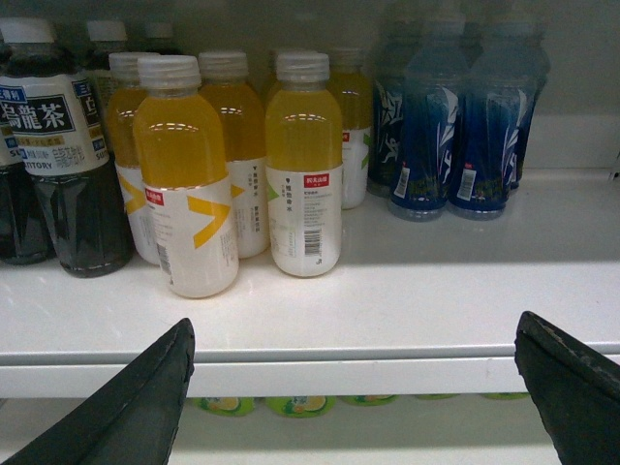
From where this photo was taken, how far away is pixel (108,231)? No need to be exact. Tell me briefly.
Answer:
About 35 centimetres.
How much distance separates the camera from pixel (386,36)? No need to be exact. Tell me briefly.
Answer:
It's roughly 48 centimetres from the lens.
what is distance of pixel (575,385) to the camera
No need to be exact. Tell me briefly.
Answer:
Somewhere near 8 centimetres.
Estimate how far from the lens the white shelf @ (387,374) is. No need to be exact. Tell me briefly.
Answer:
It's roughly 29 centimetres from the lens.
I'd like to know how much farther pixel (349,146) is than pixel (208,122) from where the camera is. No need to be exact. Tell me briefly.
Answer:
Pixel (349,146) is farther by 16 centimetres.
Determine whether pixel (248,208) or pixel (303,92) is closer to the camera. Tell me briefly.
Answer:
Pixel (303,92) is the nearer one.
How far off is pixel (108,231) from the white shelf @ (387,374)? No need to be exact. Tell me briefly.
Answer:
I'd say 27 centimetres.
